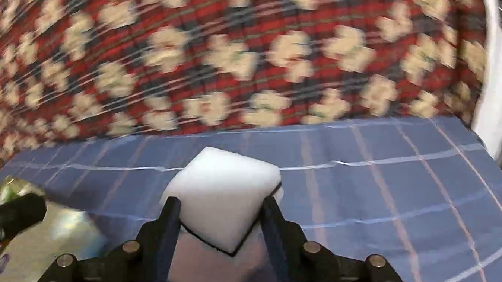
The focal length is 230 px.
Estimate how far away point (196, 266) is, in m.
0.18
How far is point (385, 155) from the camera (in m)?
0.25
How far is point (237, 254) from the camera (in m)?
0.10
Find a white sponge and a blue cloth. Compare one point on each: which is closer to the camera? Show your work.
White sponge: pixel (221, 189), depth ≈ 11.8 cm
Blue cloth: pixel (360, 202), depth ≈ 20.5 cm
Depths: 11.8 < 20.5
Answer: white sponge
